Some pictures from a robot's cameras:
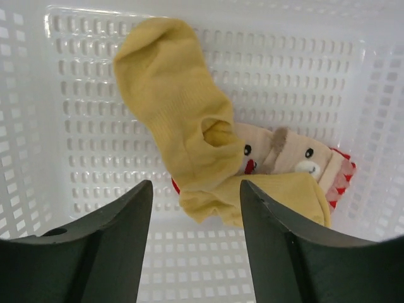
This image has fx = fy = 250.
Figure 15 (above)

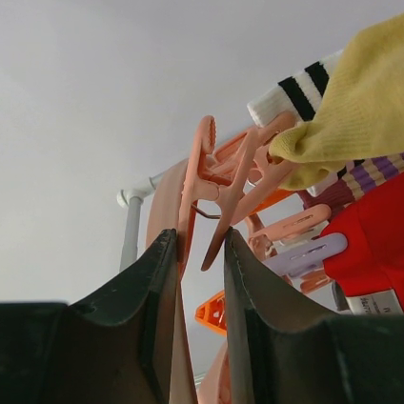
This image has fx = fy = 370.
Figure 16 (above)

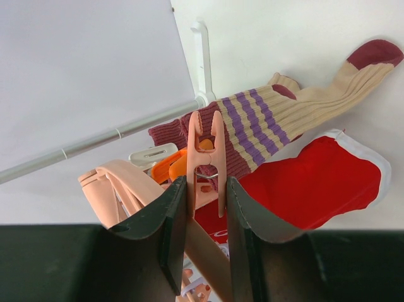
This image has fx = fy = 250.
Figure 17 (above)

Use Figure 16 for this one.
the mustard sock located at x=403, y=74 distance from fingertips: 5 inches
